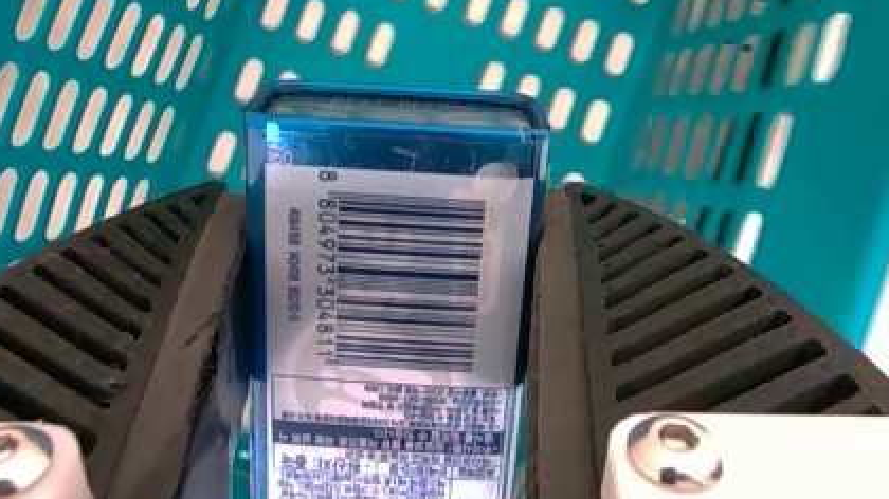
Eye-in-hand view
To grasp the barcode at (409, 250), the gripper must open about 2 centimeters.
